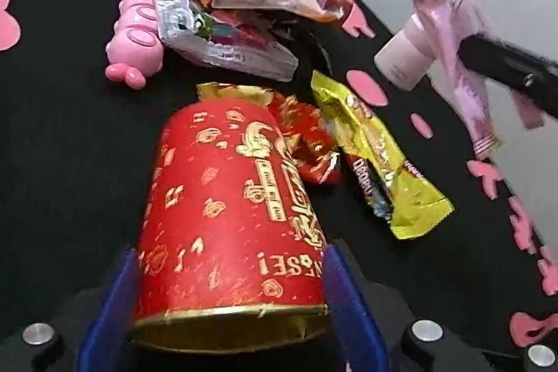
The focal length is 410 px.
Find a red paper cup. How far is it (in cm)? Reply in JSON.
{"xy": [231, 224], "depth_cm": 12.3}
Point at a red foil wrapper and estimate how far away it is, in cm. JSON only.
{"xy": [305, 139], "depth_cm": 22.4}
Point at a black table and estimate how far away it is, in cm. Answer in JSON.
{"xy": [0, 142], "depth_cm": 16.0}
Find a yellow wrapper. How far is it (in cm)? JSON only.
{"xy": [382, 162], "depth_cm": 25.2}
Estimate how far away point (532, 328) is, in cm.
24.6
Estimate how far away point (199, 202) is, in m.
0.130
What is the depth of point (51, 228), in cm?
14.9
